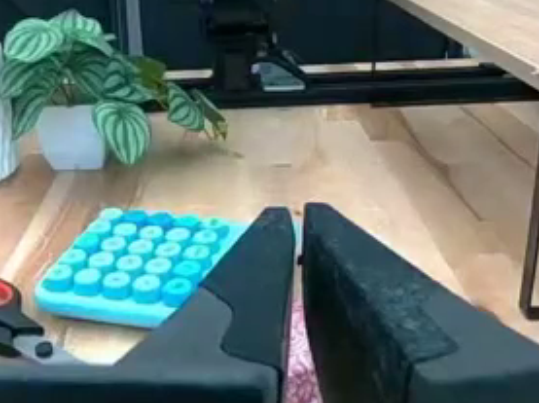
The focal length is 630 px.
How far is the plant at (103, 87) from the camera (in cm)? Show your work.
Real size ≈ 20.7 cm
Endpoints: (5, 64), (220, 115)
Apparent size = √((220 - 5)² + (115 - 64)²) = 221 px
Depth = focal length · real size / apparent size = 630 · 20.7 / 221 = 59.0 cm
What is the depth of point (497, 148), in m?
0.619
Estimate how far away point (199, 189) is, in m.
0.559
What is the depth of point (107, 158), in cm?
62.6
